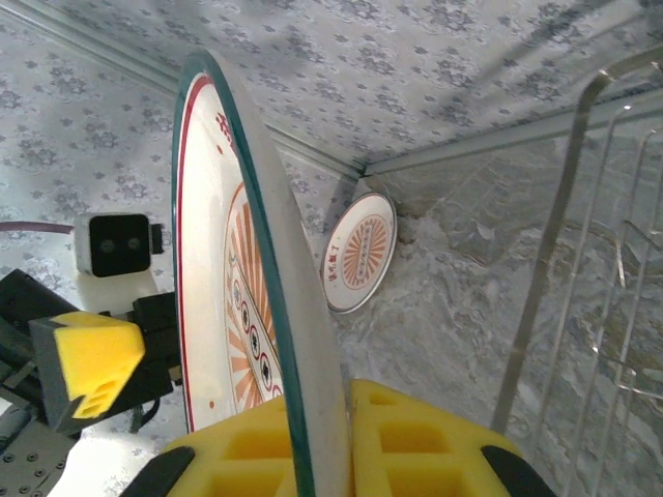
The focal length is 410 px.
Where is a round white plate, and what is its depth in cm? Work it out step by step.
Pixel: (359, 249)
Edge pixels: (337, 312), (380, 194)
Size in pixels = √((380 − 337)² + (312 − 194)²) = 126 px
Actual size ≈ 19.5 cm
Depth = focal length × actual size / size in pixels = 410 × 19.5 / 126 = 63.5 cm
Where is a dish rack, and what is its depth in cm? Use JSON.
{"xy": [581, 398], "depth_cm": 30.8}
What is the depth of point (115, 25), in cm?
55.5
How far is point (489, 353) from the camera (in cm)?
39.2
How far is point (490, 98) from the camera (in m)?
0.447
